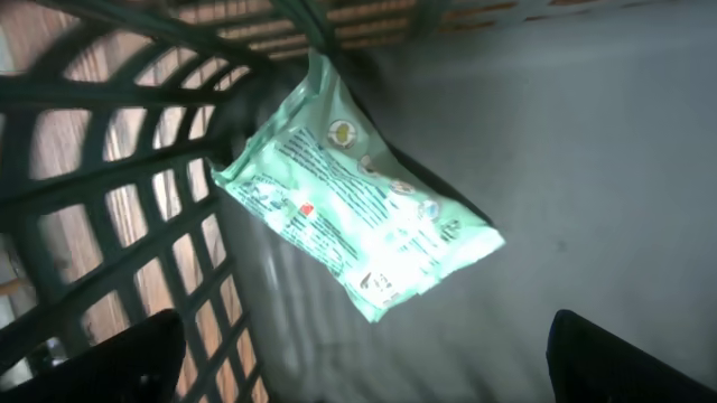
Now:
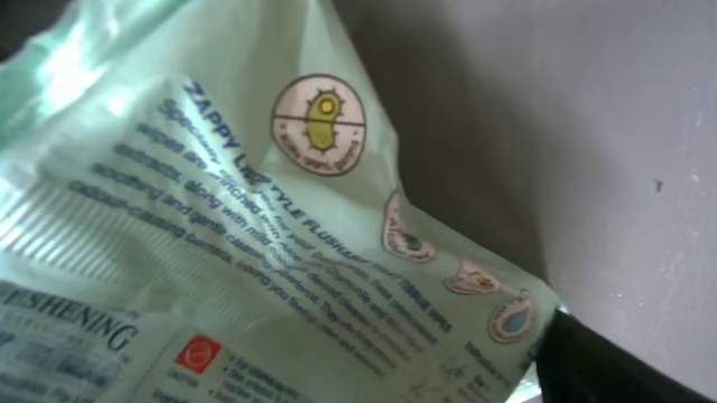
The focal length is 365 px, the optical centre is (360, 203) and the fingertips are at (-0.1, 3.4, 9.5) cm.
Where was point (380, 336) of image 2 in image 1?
[369, 209]
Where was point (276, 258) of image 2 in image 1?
[330, 175]
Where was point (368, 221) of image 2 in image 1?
[353, 163]
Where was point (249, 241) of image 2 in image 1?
[321, 168]
